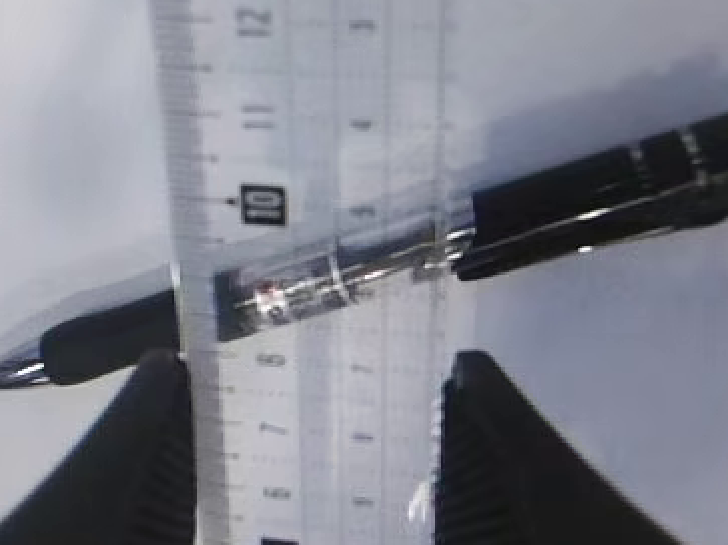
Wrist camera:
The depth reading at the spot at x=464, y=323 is 17.3 cm.
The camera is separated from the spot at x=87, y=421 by 19.2 cm.
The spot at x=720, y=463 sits 17.7 cm from the camera.
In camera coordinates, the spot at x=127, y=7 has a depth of 16.0 cm.
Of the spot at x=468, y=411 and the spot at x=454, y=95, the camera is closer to the spot at x=468, y=411.
